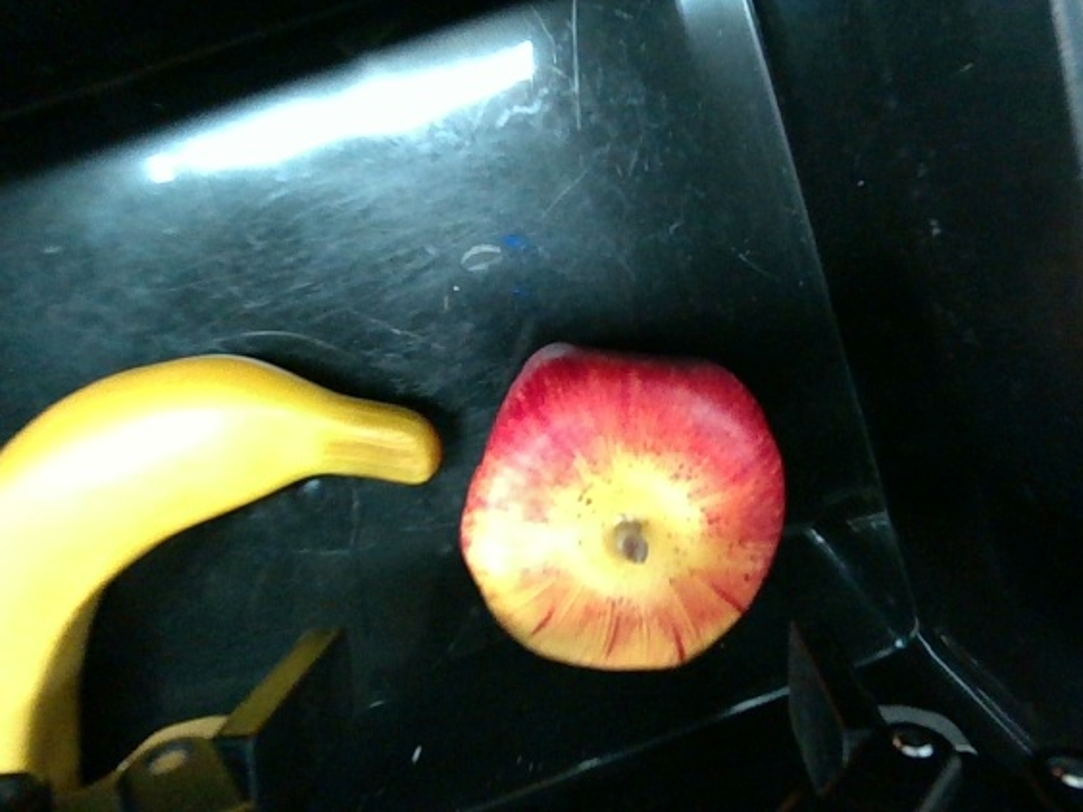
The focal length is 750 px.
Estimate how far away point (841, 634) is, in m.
0.225
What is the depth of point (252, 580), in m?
0.200
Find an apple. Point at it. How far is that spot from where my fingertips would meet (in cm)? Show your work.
Where the fingertips would meet: at (574, 640), depth ≈ 16.4 cm
Apple: at (626, 508), depth ≈ 14.2 cm
Ahead = object depth - fingertip depth = 14.2 - 16.4 = -2.2 cm
Right of the fingertips ≈ 1.1 cm
Down from the fingertips ≈ -3.4 cm
Total distance = √(ahead² + right² + down²) = √((-2.2)² + 1.1² + (-3.4)²) = 4.2 cm
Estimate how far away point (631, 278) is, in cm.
19.7
